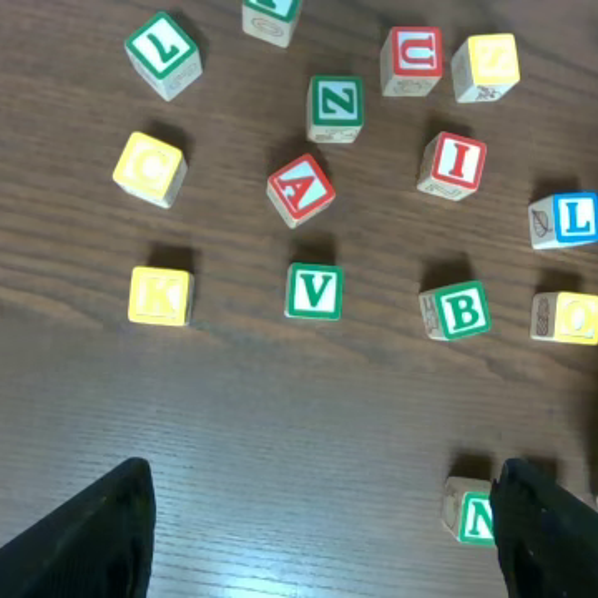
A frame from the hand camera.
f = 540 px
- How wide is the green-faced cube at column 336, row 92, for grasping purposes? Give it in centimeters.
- 3.3 cm
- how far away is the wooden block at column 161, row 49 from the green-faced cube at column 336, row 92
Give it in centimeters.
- 10.0 cm
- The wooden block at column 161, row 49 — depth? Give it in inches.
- 11.8 in
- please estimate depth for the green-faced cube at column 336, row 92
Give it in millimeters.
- 312 mm
